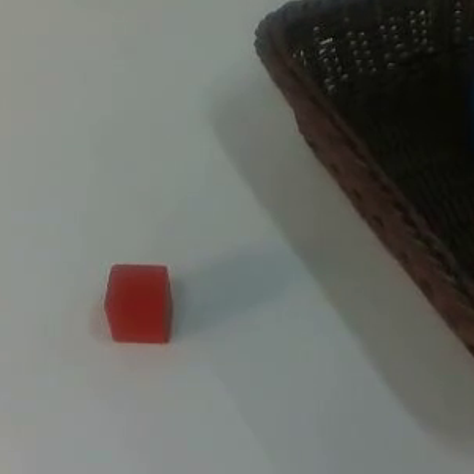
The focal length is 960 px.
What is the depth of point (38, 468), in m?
0.448
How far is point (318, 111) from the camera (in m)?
0.498
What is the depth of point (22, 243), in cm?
53.8
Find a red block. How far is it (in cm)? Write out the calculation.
Pixel: (139, 301)
Edges: (137, 265), (137, 342)
Span in pixels = 342 - 265 = 77 px
Actual span ≈ 3.9 cm
Depth = focal length × actual span / span in pixels = 960 × 3.9 / 77 = 48.6 cm
